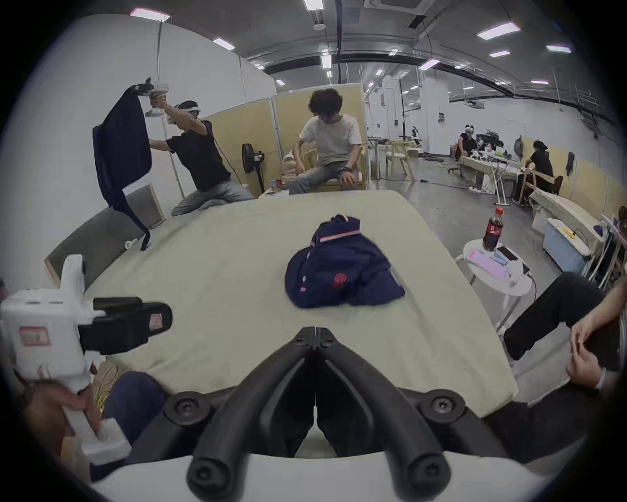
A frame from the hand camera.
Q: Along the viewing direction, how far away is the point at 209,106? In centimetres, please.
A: 184.4 centimetres
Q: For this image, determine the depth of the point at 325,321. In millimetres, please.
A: 380 millimetres
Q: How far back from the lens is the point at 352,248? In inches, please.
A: 17.0 inches
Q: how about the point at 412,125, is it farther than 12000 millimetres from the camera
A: No
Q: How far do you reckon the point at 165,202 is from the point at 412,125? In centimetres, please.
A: 833.6 centimetres
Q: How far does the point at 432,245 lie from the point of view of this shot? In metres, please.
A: 0.546 metres
